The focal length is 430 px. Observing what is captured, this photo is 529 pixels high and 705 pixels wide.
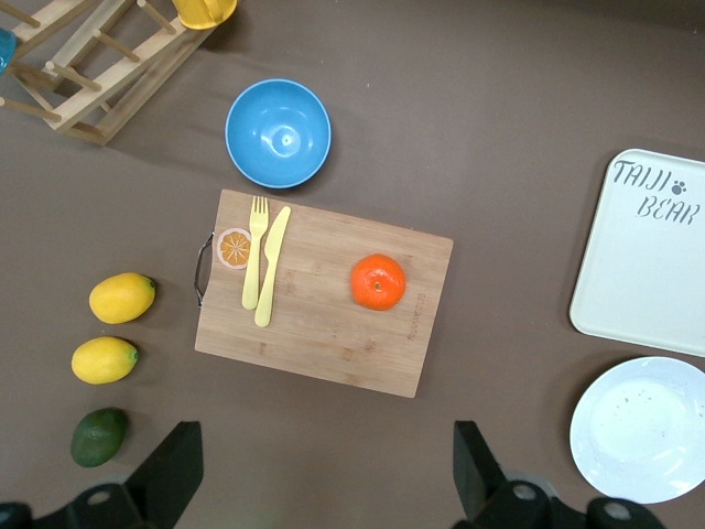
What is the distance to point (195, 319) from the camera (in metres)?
0.622

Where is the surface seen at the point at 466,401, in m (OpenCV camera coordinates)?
(0.164, 0.197, 0.632)

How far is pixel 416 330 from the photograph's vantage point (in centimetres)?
60.9

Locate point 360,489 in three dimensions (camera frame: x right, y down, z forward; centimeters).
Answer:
(0.7, 33.8, 65.1)

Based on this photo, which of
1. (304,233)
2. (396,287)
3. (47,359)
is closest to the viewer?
(396,287)

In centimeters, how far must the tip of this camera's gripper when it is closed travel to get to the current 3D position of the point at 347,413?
49.7

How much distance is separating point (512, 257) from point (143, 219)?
528mm

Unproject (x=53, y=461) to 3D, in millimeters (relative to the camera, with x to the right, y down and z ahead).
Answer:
(-466, 296, 653)

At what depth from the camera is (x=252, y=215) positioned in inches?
23.13

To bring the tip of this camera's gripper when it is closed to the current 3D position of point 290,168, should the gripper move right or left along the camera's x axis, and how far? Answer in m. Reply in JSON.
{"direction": "left", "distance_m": 0.079}

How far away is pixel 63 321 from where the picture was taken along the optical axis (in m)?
0.625

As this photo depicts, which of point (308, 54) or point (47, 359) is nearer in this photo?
point (308, 54)

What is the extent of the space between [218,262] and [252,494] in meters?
0.362

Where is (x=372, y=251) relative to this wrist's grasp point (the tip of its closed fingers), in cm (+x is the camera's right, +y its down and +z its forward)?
(3.4, -8.6, 43.2)

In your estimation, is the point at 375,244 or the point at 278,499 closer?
the point at 375,244

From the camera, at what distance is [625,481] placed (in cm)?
63.3

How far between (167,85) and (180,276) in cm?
26.5

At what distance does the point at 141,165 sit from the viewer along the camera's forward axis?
597 millimetres

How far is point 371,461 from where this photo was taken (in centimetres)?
64.5

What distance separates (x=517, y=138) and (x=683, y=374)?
41.6 cm

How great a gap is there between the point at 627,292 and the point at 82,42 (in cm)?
83.1

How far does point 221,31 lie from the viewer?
57.4 cm

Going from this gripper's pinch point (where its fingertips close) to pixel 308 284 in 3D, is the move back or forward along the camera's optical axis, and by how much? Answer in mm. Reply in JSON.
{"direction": "forward", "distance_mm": 439}

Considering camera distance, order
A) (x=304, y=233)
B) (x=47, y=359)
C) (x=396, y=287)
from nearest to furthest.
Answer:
(x=396, y=287)
(x=304, y=233)
(x=47, y=359)

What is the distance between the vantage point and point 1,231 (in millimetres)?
611

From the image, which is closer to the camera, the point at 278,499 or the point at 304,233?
the point at 304,233

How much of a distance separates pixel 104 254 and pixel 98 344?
129 millimetres
